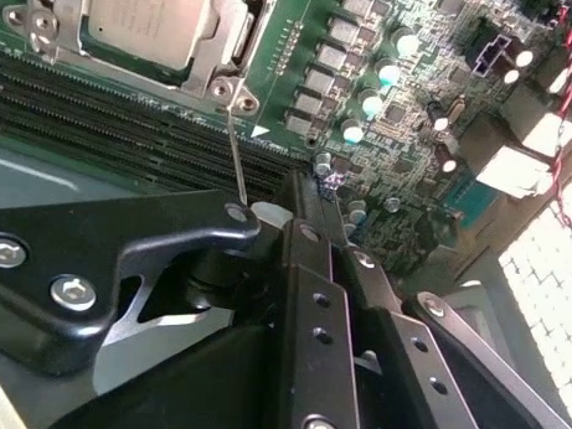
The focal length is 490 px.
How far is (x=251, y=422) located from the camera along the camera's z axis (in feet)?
0.22

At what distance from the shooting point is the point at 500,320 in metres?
0.19

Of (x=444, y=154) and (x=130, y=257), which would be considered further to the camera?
(x=444, y=154)

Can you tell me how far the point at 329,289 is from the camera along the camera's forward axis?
9.7 centimetres

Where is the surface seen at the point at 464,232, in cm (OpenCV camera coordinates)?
(8.3, 0.9, 23.2)

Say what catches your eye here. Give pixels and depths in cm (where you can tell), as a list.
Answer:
- thin wire lever (235, 154)
- cpu (149, 0): 17.2 cm
- cover (195, 76): 19.0 cm

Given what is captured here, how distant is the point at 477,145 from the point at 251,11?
0.340 feet

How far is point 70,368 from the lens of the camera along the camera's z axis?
0.226ft

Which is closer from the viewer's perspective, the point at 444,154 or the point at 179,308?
the point at 179,308

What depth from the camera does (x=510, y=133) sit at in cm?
19.3

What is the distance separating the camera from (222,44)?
18.3cm

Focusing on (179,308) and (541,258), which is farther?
(541,258)

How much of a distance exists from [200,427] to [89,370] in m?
0.02

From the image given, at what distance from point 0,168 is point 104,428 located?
0.19 metres

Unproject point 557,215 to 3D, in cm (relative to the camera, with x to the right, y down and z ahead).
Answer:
(10.1, 0.0, 18.6)

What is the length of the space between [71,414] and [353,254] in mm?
82

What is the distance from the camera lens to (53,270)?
0.07 metres

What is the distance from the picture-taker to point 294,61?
0.20m
